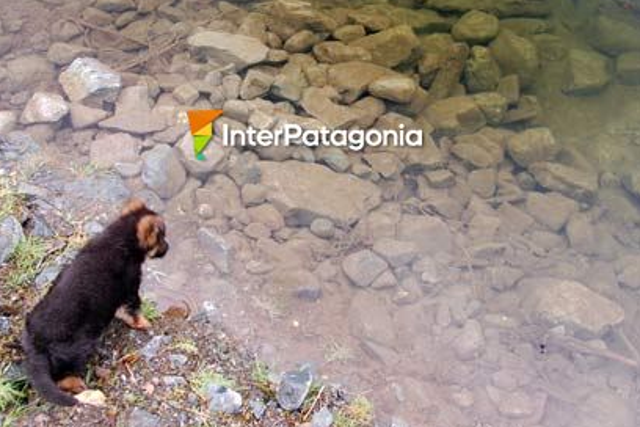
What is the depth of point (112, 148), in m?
4.447
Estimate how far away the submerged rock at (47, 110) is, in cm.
462.5
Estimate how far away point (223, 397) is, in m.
2.770
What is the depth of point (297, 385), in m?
2.893
